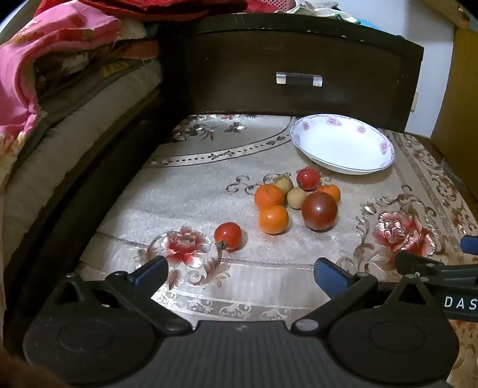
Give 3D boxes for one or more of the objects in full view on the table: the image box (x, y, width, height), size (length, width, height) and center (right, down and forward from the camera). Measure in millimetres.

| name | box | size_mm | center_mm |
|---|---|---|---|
| dark red tomato | [214, 222, 28, 28] | [25, 23, 23] | [-10, 44, 222] |
| dark red tomato | [301, 192, 37, 38] | [39, 30, 35] | [85, 23, 229] |
| small orange fruit | [259, 205, 30, 29] | [31, 22, 25] | [37, 31, 232] |
| green-brown round fruit | [273, 175, 20, 20] | [22, 17, 21] | [55, -9, 275] |

